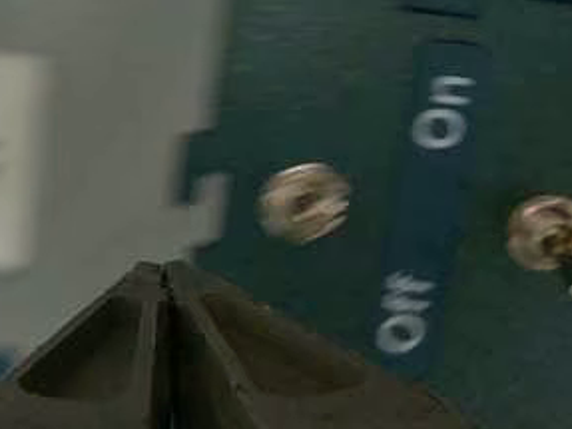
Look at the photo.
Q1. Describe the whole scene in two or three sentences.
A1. A dark green panel fills much of the view, with a blue strip marked "On" and "Off" and a round, copper-coloured metal fitting on either side of it. A pale grey surface is on the left, and two dark gripper fingers meet at a point near the bottom. The picture is quite blurry.

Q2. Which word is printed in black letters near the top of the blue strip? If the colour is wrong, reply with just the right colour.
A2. White

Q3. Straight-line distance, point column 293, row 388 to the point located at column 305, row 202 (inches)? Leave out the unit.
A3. 4.3

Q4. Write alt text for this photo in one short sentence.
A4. A blurry close-up of a dark green panel labelled On and Off, with dark gripper fingers at the bottom.

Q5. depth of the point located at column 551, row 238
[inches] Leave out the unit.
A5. 8.1

